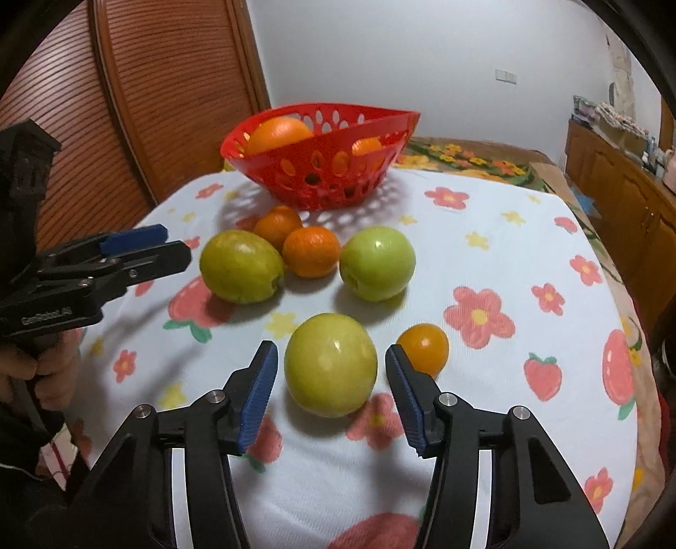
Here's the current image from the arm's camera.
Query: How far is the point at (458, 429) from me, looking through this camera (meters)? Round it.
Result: 0.06 meters
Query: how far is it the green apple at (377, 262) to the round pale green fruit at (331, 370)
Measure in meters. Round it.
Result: 0.08 meters
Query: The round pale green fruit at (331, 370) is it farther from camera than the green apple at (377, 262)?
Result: no
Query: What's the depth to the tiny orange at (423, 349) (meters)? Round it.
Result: 0.13 meters
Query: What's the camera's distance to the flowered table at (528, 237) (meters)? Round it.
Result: 0.21 meters
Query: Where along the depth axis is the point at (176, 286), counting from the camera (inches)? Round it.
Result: 9 inches
